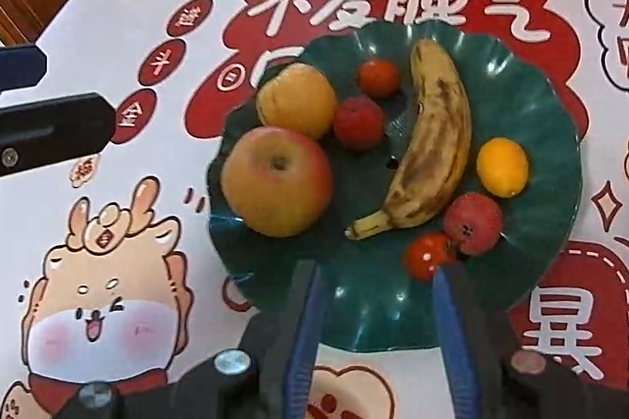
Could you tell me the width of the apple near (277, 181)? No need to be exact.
6 cm
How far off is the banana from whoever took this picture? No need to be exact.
26 cm
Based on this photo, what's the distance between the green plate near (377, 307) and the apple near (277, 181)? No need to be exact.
9 cm
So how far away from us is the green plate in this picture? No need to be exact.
25 cm
